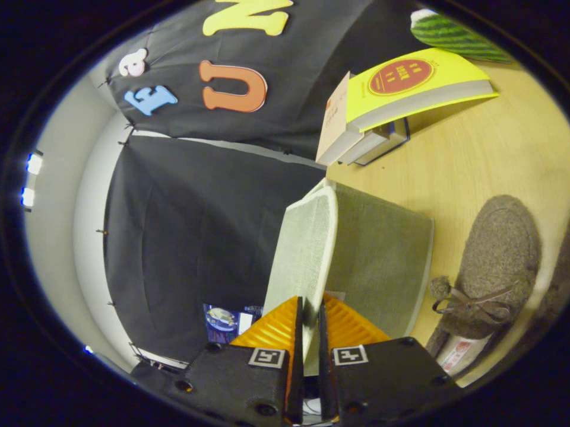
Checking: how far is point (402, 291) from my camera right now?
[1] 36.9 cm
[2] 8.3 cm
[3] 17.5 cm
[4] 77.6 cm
[3]
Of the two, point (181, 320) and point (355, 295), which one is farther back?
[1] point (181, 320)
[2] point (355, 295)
[1]
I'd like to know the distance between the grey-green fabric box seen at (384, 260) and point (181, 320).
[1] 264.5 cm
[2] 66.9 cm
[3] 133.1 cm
[3]
